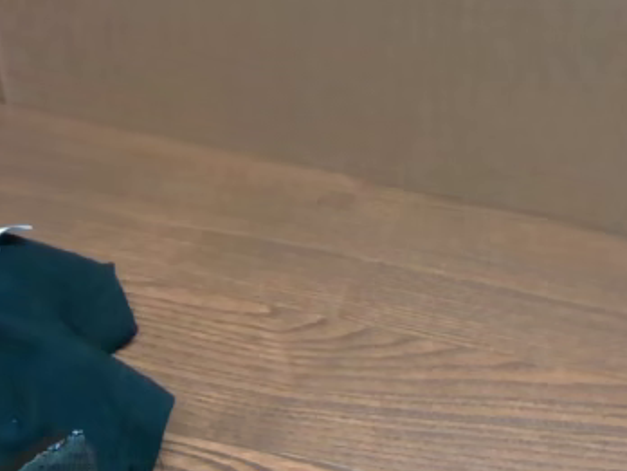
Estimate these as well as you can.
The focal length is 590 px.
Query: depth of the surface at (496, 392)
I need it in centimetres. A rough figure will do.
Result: around 36 centimetres
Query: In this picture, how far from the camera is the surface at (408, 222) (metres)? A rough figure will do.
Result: around 0.54 metres
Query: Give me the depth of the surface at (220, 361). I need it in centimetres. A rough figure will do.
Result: around 35 centimetres
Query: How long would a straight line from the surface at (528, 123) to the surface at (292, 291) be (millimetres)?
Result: around 297 millimetres
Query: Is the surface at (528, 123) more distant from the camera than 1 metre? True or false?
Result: false
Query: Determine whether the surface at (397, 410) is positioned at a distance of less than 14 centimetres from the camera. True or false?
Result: false
